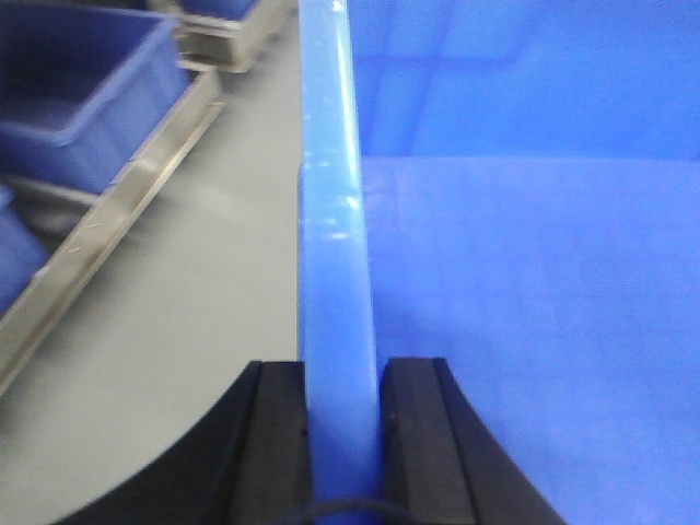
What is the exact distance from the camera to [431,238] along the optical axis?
315mm

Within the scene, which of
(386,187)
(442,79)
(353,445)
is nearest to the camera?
(353,445)

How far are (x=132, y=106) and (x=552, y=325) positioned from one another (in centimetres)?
106.0

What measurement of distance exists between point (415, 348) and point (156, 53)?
1.142 metres

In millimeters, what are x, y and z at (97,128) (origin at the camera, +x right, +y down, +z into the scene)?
(-479, -223, 1083)

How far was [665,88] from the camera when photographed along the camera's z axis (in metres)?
0.317

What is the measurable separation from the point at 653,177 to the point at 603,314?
0.110 metres

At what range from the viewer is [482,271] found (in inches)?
12.14

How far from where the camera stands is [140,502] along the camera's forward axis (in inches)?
2.70

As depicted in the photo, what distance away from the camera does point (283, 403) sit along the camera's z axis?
9.7 cm

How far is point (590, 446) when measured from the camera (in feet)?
0.895

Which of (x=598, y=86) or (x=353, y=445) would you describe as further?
(x=598, y=86)

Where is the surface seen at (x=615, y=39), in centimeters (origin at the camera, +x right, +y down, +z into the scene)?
(14.1, -10.2, 27.7)

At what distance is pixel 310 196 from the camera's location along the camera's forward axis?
0.106 metres

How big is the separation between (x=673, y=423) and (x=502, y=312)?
10.0 cm

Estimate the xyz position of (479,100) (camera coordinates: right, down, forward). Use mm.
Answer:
(77, -77, 297)

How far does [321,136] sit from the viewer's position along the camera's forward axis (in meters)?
0.112

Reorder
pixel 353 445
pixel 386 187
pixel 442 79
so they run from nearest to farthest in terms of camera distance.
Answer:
pixel 353 445
pixel 442 79
pixel 386 187

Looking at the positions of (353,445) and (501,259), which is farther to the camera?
(501,259)

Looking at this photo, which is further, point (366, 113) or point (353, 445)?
point (366, 113)

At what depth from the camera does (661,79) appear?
0.999 ft

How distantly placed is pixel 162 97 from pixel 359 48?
1.086 meters

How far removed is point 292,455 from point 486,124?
0.857 ft
